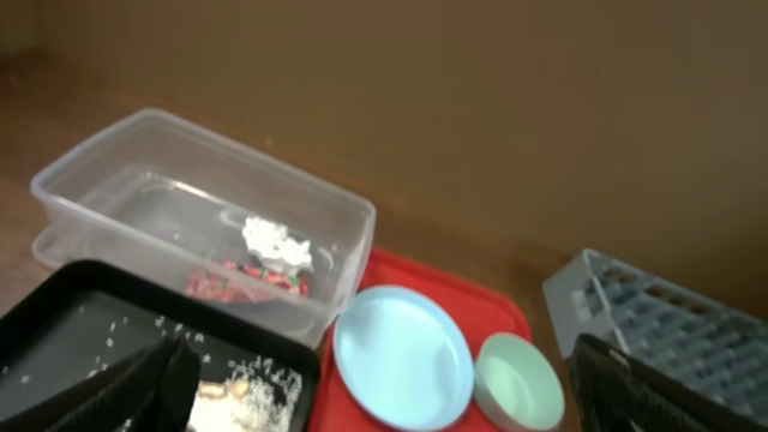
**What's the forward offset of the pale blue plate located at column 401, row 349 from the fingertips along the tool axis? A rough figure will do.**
12in.

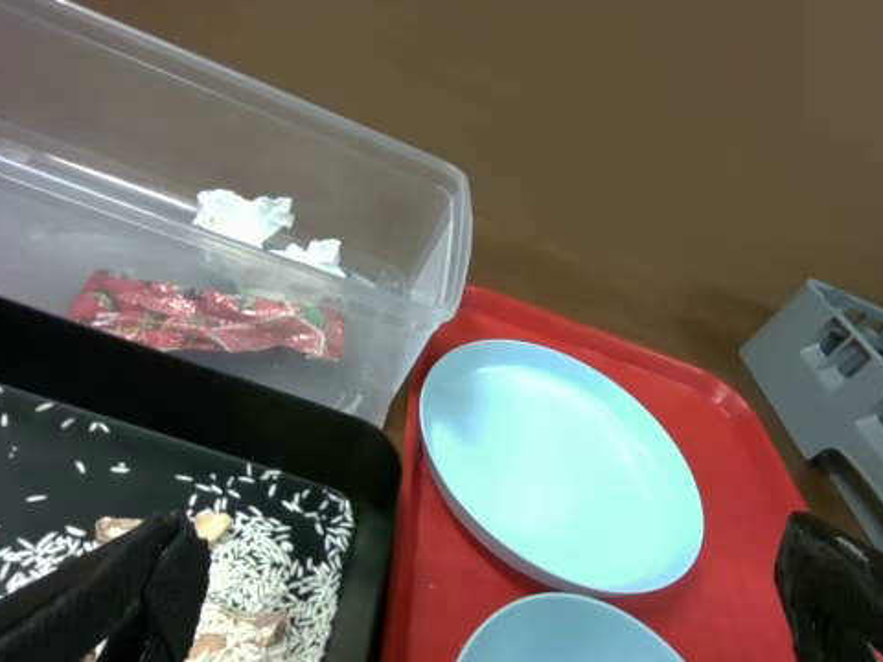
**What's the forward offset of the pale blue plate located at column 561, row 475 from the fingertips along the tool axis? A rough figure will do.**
9in.

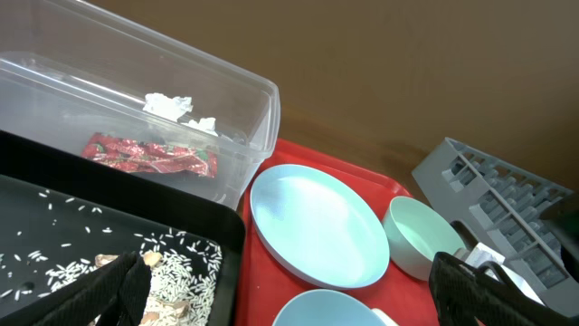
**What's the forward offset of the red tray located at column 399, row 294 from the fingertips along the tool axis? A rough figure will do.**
7in.

